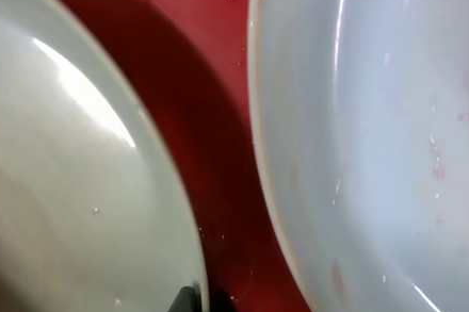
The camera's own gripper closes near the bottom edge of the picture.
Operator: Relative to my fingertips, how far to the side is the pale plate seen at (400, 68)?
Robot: Around 3.8 centimeters to the right.
